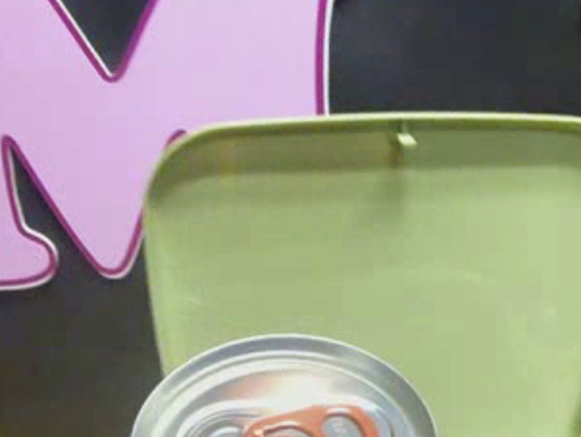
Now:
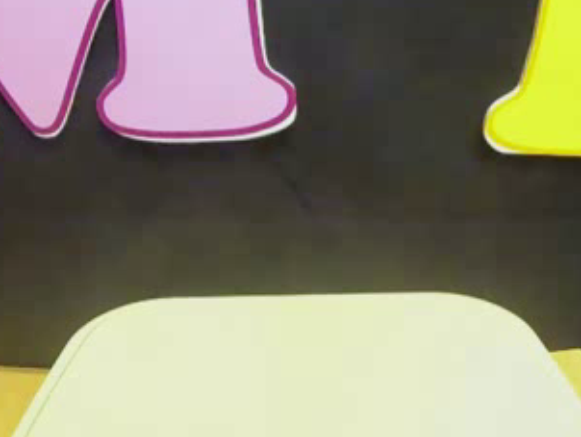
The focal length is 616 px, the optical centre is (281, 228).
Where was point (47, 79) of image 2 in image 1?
[114, 221]
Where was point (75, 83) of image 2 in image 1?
[143, 226]
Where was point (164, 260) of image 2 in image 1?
hidden
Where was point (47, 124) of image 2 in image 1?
[113, 265]
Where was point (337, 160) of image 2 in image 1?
hidden
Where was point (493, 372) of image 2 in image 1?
out of view
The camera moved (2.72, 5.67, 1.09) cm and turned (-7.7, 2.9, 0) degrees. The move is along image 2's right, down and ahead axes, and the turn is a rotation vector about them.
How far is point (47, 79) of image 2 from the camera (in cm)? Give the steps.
Match in image 1: (114, 221)
Lens distortion: too large to triangulate
Estimated depth ≈ 42.3 cm
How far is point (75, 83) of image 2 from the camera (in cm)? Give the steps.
Match in image 1: (143, 226)
Lens distortion: too large to triangulate
Estimated depth ≈ 42.6 cm
